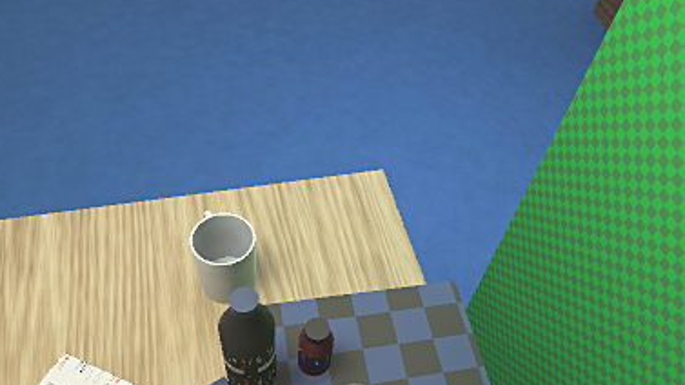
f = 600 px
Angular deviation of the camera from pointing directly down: 40 degrees
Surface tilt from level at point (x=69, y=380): 0 degrees
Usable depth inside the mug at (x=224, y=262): 10 centimeters
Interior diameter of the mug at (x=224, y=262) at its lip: 8 centimeters
